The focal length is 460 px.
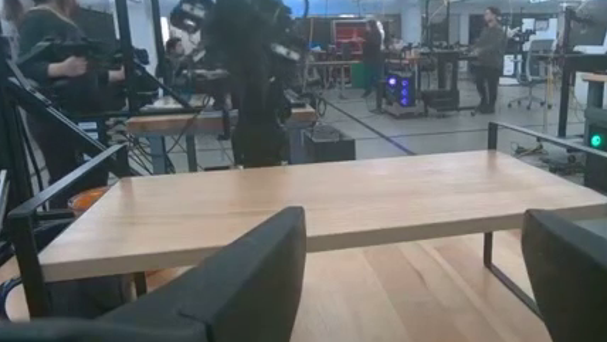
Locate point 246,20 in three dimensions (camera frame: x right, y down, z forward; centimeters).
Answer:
(-7.0, -18.8, 57.9)

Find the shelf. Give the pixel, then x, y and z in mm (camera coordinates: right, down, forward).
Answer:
(363, 200), at (51, 24, 376)

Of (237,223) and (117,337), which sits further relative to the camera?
(237,223)

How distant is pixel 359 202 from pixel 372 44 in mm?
4920

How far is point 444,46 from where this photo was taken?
491.2 cm

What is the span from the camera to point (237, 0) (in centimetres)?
57.7

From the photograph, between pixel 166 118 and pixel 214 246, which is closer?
pixel 214 246

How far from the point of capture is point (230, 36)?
59.0 cm

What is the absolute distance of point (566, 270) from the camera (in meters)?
0.079

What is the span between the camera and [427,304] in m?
0.485

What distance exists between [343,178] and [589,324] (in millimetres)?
379

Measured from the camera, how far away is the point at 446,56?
16.176 ft

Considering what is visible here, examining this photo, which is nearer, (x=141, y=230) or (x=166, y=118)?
(x=141, y=230)

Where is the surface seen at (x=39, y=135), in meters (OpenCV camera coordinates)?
(-0.401, -0.055, 0.752)

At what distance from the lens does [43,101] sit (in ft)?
2.319

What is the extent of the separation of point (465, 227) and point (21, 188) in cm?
67.2

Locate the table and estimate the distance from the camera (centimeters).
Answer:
(321, 200), 38.7 centimeters

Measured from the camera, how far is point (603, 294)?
6.9 centimetres

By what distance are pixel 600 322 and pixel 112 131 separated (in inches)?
86.97
